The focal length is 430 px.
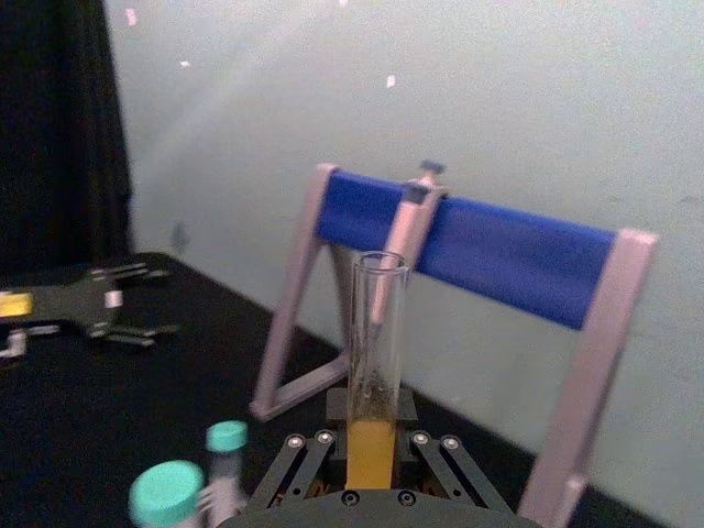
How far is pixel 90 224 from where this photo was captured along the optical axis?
95.3cm

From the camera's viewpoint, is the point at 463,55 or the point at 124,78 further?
the point at 124,78

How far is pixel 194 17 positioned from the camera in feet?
2.281

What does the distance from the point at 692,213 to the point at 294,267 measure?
34.5cm

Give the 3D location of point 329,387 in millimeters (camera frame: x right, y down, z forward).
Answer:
(-25, 153, 537)

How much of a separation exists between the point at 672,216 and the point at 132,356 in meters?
0.598

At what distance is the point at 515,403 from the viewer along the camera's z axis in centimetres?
46.6

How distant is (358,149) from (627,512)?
46.7 cm

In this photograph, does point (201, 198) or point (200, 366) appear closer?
point (200, 366)

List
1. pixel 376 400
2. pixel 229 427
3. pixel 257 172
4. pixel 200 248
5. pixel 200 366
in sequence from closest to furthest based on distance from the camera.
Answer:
pixel 376 400 < pixel 229 427 < pixel 200 366 < pixel 257 172 < pixel 200 248

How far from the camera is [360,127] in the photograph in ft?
1.732

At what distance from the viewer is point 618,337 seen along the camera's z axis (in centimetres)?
26.6

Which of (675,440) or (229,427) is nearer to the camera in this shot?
(229,427)

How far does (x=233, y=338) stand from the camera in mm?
622

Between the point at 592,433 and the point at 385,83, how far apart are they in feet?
1.342

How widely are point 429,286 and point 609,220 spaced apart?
19.9 cm

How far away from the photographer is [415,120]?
476mm

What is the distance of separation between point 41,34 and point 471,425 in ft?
3.276

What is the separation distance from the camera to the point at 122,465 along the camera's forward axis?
1.284 ft

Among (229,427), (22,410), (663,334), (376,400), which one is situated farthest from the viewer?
(22,410)

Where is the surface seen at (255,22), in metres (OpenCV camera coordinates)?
(-0.132, -0.341, 0.607)

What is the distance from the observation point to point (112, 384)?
1.633 feet

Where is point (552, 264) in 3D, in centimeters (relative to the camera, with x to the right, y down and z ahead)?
(14.0, 0.0, 29.6)
